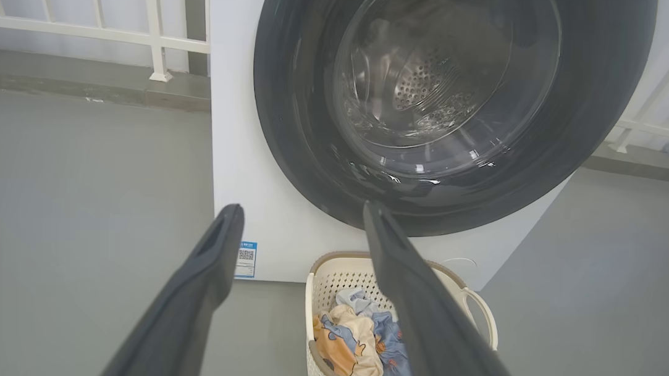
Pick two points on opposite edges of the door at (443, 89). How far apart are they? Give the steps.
Physical size ≈ 46.4 cm
Edges: (254, 89), (634, 89)
Size in the image = 634 − 254 = 380 px
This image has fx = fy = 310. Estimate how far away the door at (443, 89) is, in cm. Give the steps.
Depth = focal length × physical size ÷ size in the image = 310 × 46.4 ÷ 380 = 37.9 cm
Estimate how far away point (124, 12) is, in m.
0.945
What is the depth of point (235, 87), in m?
0.376
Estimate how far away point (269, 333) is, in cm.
53.3
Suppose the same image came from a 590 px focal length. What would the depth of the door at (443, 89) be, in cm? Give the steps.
Depth = focal length × physical size ÷ size in the image = 590 × 46.4 ÷ 380 = 72.0 cm
